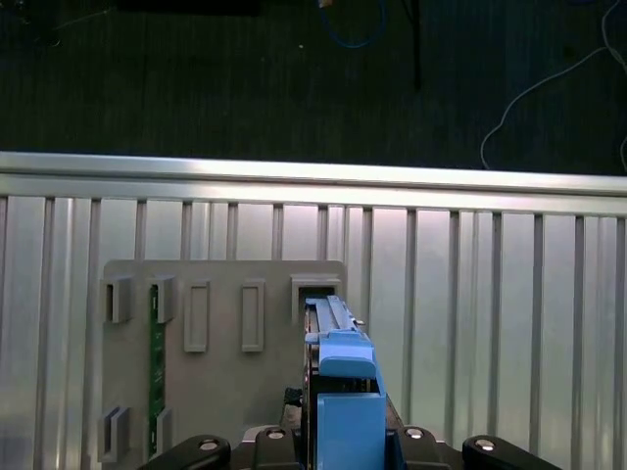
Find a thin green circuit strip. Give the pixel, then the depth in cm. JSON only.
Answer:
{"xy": [155, 353], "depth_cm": 30.9}

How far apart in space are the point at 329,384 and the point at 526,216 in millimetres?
308

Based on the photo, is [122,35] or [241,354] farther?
[122,35]

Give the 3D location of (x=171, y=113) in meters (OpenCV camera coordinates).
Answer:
(-0.421, -0.376, 1.141)

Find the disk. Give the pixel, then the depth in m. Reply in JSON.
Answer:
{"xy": [338, 383], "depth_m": 0.121}

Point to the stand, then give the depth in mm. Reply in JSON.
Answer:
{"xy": [226, 284], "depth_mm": 327}

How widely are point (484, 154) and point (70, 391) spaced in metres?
1.203

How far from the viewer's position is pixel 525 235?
0.353 meters

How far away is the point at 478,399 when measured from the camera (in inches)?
13.69

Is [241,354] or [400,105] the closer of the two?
[241,354]

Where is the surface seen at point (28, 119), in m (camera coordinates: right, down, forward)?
(-0.834, -0.351, 1.120)

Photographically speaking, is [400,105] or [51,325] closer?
[51,325]

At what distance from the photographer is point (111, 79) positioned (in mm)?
1135

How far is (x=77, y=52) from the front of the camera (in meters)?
1.132

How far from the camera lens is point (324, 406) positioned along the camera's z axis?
11.2 cm

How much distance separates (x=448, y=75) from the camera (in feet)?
3.910

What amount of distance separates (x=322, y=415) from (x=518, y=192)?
0.319 m

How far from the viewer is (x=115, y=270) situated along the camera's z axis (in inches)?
12.79

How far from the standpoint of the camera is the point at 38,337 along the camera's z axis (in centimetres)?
32.8

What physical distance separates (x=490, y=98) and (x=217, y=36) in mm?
858
